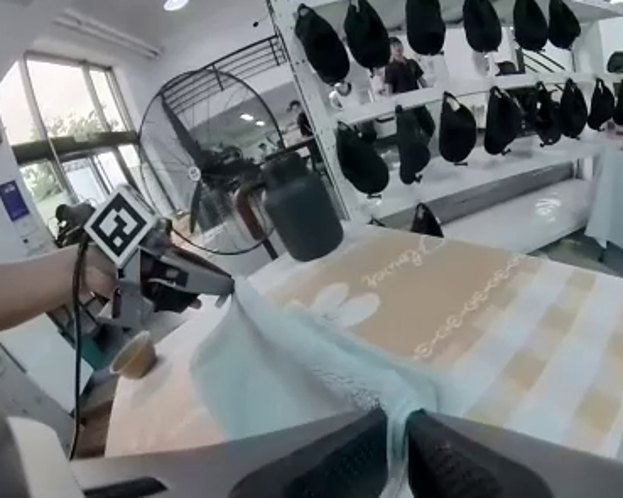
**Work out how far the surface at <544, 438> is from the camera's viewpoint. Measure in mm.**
About 98 mm

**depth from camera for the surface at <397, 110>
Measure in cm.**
About 80.7 cm

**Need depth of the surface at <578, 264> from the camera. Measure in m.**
About 0.885 m

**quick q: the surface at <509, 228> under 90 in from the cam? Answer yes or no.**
Yes

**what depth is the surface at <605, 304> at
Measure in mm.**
About 141 mm

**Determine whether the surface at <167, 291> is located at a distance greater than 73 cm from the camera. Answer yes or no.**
No

